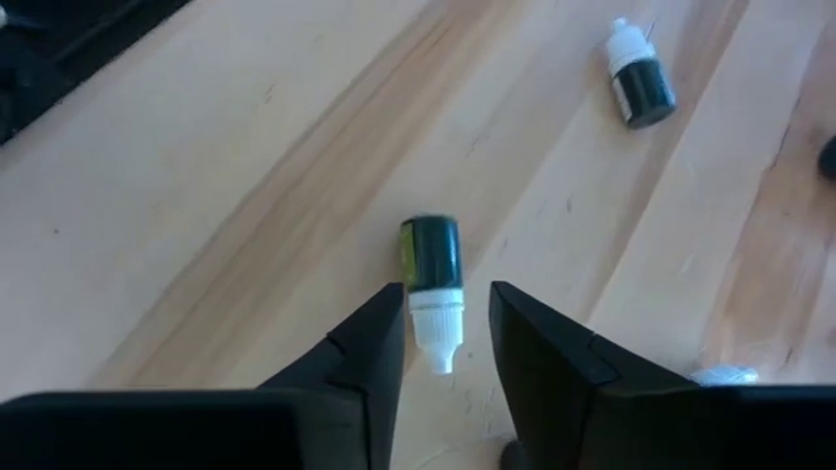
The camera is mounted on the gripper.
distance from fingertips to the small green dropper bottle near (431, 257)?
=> 24 millimetres
